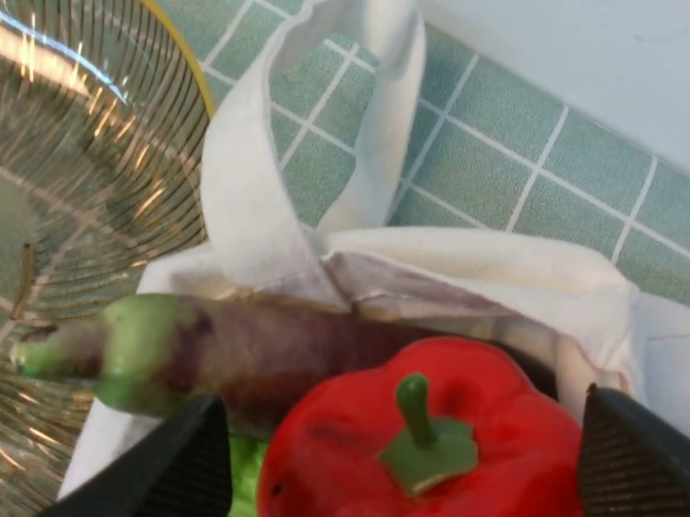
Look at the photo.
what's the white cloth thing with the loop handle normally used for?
it's normally used for carrying groceries and other items.
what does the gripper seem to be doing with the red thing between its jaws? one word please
grasping
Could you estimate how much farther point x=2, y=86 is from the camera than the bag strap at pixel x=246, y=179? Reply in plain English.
Depth difference is 7.7 cm.
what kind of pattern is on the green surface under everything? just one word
grid
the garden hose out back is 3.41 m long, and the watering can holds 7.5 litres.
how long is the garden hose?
the garden hose is 3.41 m long.
